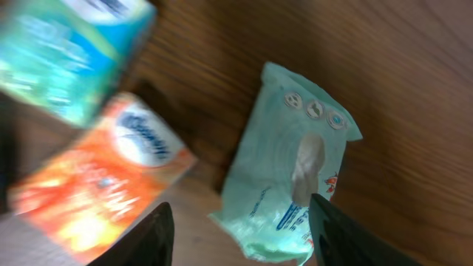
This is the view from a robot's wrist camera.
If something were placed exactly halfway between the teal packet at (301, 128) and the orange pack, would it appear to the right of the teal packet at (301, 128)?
no
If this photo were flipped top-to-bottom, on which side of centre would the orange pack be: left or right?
left
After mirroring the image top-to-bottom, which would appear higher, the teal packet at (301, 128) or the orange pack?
the orange pack
